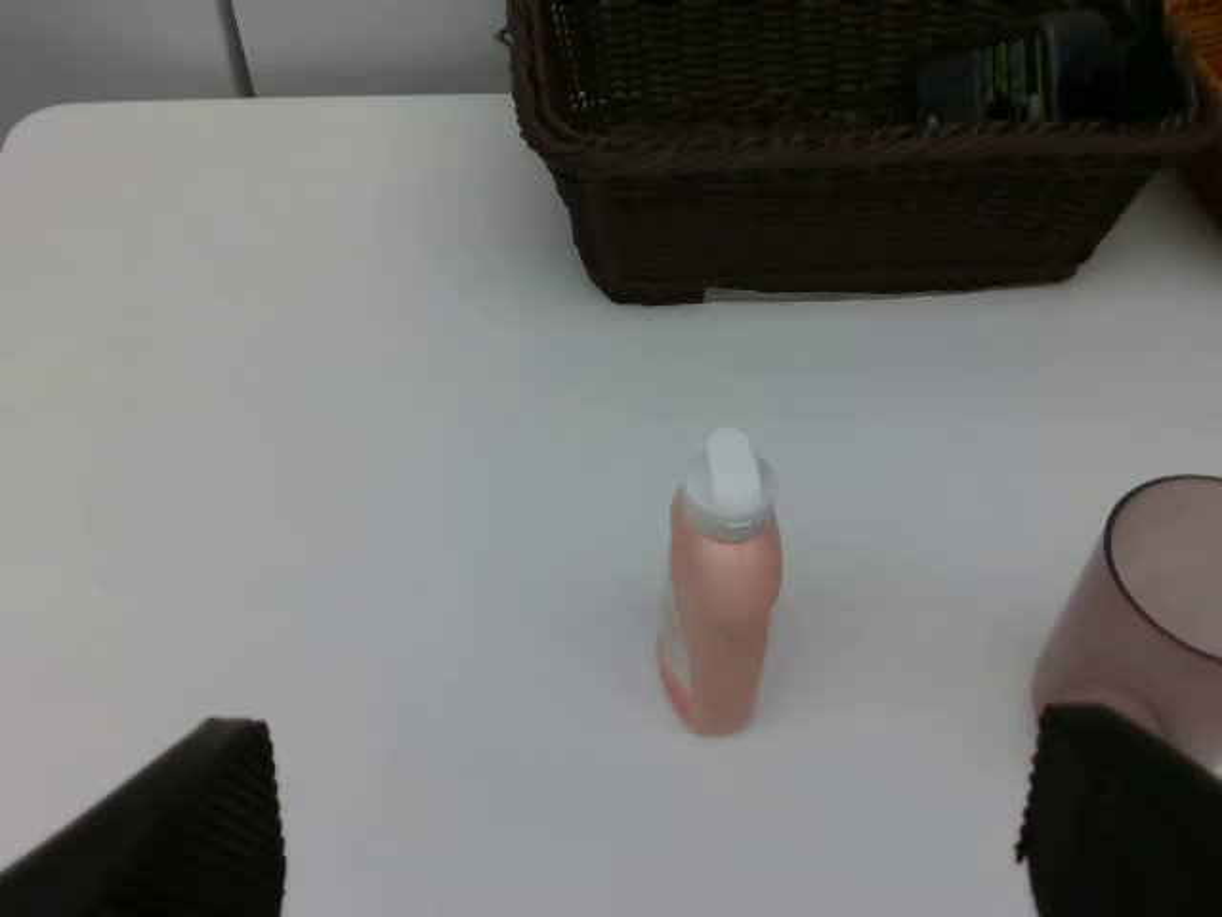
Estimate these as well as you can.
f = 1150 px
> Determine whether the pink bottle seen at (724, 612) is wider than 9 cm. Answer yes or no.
no
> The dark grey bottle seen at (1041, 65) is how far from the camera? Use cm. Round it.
49 cm
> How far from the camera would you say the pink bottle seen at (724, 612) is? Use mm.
344 mm
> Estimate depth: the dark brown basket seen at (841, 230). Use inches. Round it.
20 in
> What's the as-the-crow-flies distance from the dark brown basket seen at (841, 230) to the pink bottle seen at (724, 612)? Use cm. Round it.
22 cm
